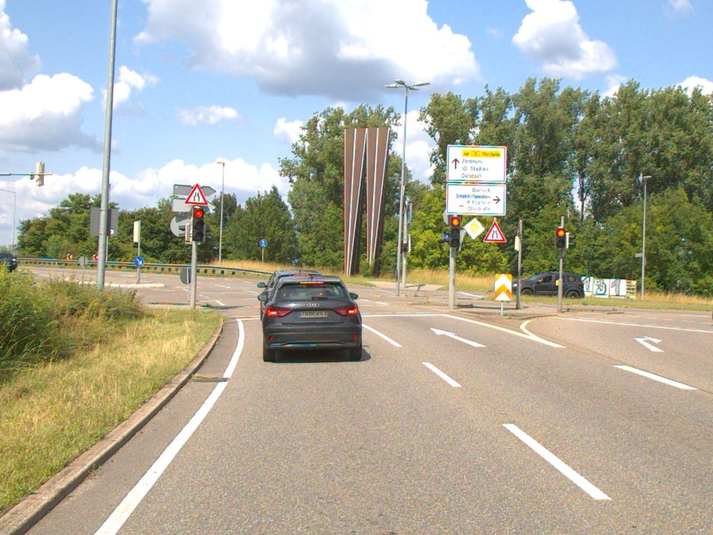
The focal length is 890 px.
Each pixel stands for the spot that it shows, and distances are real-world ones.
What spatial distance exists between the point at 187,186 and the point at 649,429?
24539 mm

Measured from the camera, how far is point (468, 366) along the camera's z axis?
14369 mm

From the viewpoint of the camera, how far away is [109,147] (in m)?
20.1

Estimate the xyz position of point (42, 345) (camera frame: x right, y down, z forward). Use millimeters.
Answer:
(-4075, 969, 11657)

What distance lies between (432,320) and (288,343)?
10926mm

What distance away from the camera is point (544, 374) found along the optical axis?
13540mm

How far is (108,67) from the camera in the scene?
20.1m

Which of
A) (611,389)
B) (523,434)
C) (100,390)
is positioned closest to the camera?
(523,434)

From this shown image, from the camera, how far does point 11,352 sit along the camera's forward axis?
10861 millimetres

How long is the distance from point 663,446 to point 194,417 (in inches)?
187

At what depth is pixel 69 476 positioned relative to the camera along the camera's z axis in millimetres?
6502

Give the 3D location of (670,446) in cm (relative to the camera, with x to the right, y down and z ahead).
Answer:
(288, 156, 813)

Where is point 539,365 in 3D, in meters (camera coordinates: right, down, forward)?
(3.05, 1.55, 14.85)

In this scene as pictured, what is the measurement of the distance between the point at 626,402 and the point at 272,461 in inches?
209

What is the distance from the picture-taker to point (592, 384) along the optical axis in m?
12.5

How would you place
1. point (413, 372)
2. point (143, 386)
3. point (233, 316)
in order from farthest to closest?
1. point (233, 316)
2. point (413, 372)
3. point (143, 386)

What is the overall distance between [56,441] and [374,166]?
67393 mm

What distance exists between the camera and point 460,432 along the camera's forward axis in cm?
868

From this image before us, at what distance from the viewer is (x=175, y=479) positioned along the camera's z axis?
21.8ft

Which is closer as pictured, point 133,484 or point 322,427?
point 133,484

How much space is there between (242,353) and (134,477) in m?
10.1

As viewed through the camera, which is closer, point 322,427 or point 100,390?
point 322,427

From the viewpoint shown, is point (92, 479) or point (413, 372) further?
point (413, 372)
